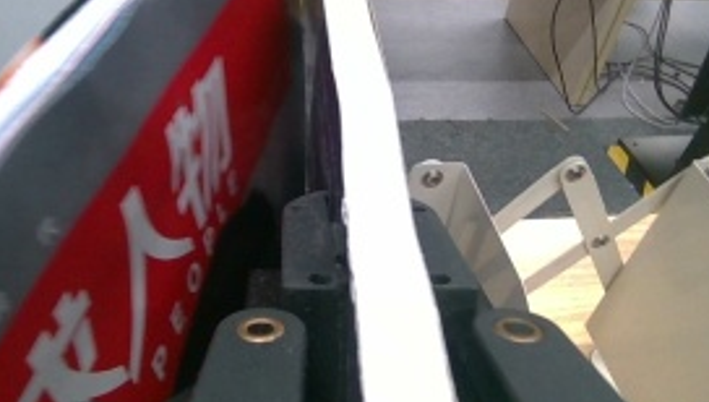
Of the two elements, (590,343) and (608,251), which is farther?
(590,343)

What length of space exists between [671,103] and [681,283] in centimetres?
173.4

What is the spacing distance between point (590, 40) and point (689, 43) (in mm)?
412

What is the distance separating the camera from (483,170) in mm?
1507

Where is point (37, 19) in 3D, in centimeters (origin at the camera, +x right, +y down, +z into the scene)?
(-78.4, -44.9, 132.5)

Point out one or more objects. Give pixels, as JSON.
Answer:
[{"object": "red cover", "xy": [134, 249]}]

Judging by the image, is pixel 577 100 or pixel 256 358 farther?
pixel 577 100

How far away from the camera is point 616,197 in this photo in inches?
58.72

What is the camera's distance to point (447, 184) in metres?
0.258

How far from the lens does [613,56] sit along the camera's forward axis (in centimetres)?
186.6

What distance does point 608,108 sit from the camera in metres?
1.777

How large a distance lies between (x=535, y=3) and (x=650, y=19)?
1.117 feet

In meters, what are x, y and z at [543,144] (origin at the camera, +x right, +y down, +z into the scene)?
(0.512, -0.153, 1.616)

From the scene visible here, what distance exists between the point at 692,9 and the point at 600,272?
1.830 meters

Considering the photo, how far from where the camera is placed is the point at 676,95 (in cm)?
181.7

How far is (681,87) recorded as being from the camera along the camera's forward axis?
182.6 centimetres

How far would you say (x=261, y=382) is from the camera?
6.2 centimetres

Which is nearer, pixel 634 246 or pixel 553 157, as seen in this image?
pixel 634 246
